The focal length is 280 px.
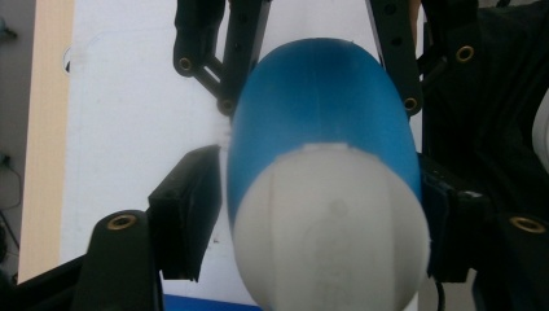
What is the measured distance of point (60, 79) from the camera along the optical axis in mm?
452

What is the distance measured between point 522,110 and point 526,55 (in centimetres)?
7.9

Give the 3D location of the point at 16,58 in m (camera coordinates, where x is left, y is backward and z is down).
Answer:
(1.161, -1.255, -0.435)

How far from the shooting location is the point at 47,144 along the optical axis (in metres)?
0.450

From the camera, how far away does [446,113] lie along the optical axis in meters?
0.459

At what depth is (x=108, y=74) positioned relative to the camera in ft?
1.362

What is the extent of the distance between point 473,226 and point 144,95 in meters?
0.424

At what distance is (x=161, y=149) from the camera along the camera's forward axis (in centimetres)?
39.7

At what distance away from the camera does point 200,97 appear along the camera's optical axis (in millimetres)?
390

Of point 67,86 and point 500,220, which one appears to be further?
point 67,86

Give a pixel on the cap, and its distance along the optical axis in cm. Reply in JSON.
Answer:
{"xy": [330, 227], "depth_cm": 6.5}

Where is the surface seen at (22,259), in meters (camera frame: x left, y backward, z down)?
(0.405, -0.449, 0.167)

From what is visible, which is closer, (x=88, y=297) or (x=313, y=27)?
(x=88, y=297)

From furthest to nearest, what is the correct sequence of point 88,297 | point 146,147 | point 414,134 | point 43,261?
point 43,261 > point 146,147 > point 414,134 > point 88,297

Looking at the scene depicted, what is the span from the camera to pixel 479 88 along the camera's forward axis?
0.425 meters

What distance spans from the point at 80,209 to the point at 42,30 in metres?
0.309

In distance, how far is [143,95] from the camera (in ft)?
1.327

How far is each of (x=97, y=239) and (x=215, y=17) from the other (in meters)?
0.085
